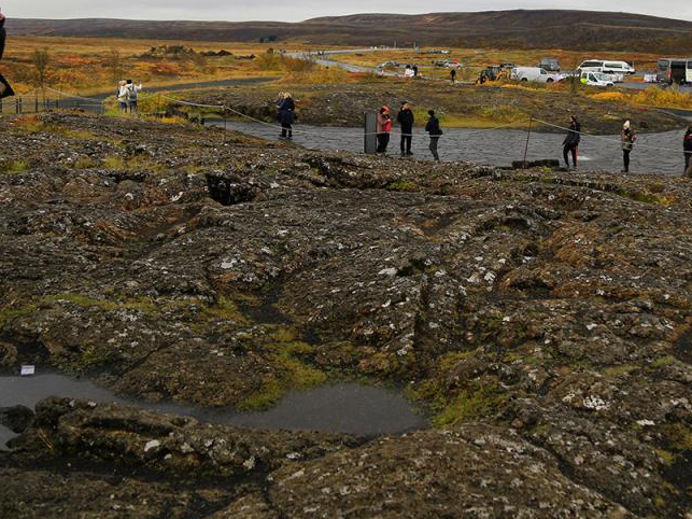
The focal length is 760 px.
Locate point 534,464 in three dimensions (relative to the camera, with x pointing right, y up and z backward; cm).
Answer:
(101, -110, -400)

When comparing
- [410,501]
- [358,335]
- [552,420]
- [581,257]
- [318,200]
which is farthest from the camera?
[318,200]

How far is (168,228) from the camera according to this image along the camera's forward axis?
30.6ft

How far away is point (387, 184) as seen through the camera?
482 inches

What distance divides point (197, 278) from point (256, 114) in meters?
29.9

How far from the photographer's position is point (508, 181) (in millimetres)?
12036

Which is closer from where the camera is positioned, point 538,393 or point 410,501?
point 410,501

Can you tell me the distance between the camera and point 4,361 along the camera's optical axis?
238 inches

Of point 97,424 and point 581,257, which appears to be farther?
point 581,257

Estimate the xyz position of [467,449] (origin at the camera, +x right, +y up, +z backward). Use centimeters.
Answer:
(67, -104, -416)

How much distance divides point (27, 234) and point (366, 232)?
11.8 ft

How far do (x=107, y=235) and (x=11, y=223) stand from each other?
106cm

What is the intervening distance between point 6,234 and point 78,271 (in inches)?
66.5

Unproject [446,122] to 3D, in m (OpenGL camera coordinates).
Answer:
(5.14, 7.04, -38.23)

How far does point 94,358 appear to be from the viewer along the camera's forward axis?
5.99 meters

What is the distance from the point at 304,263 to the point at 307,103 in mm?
31494

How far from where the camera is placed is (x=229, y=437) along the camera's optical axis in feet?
15.1

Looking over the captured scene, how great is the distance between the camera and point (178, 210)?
1000cm

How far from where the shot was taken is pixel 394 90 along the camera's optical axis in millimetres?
44220

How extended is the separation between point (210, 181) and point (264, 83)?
137 feet

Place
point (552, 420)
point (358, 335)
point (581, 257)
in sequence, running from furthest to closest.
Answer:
point (581, 257) > point (358, 335) > point (552, 420)

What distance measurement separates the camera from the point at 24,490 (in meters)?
4.09

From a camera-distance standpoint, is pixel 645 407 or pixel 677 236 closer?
pixel 645 407
